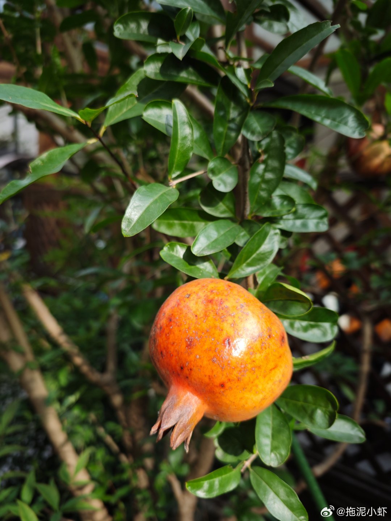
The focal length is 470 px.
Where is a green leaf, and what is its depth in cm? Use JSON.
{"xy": [327, 113], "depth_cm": 26.1}
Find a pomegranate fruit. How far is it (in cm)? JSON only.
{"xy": [216, 357], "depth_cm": 21.8}
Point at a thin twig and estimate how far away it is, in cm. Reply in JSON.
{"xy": [113, 157], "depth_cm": 25.8}
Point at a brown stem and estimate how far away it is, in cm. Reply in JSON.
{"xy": [186, 177], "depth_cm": 24.6}
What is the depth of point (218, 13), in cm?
27.7
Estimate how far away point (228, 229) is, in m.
0.260
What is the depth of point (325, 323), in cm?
27.6
